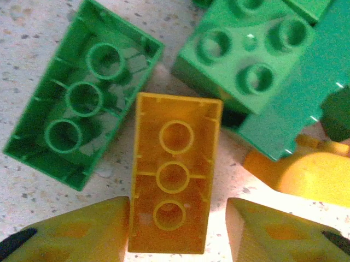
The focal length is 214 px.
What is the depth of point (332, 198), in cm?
8.0
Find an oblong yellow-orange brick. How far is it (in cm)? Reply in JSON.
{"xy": [175, 171], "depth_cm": 8.1}
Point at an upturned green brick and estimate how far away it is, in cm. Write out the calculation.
Pixel: (82, 125)
Opposite edges: (44, 173), (125, 21)
Span in the image = sqrt((125 - 44)^2 + (173 - 21)^2) = 172 px
Actual span ≈ 6.4 cm
Distance from the camera = focal length * actual span / span in the image = 214 * 6.4 / 172 = 8.0 cm
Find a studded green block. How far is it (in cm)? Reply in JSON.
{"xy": [246, 48], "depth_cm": 6.3}
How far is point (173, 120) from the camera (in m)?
0.07
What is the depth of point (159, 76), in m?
0.10
